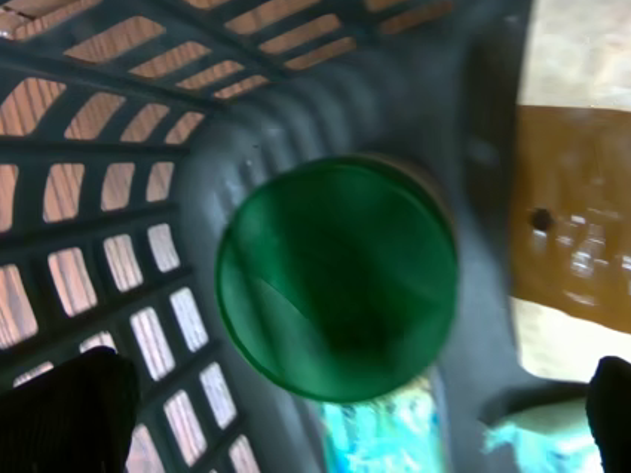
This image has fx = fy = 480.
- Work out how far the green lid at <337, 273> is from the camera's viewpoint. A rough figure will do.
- 0.12 m.
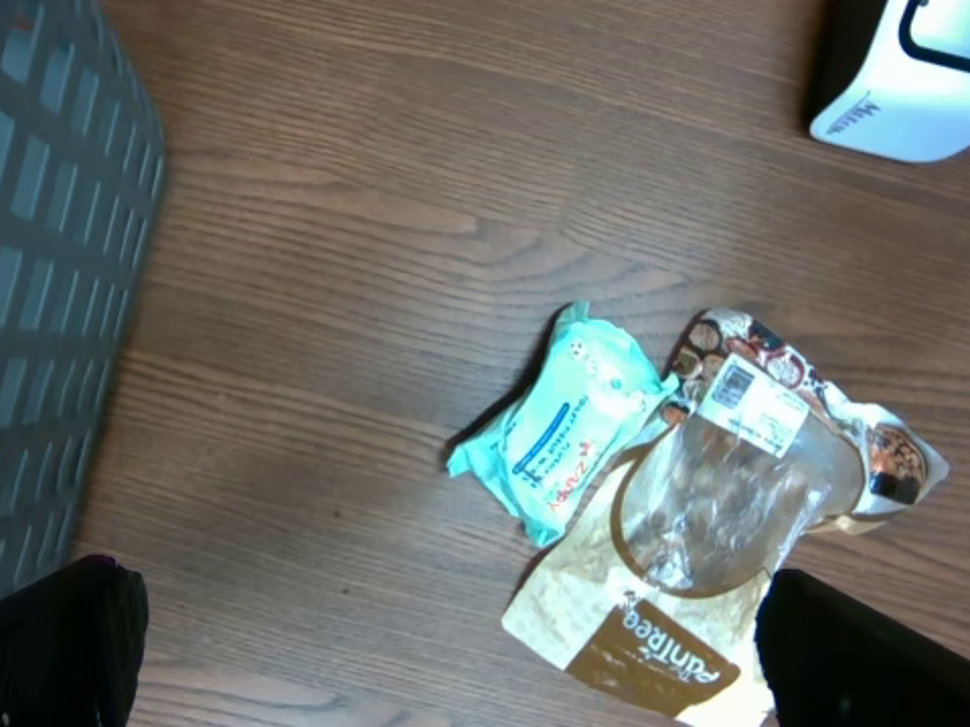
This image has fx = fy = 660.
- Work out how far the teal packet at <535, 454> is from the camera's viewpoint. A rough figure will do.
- 0.35 m.
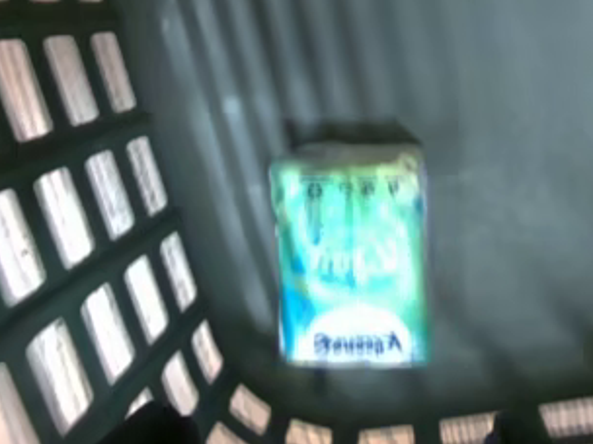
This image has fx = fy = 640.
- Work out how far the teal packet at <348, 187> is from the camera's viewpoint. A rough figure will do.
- 0.20 m.
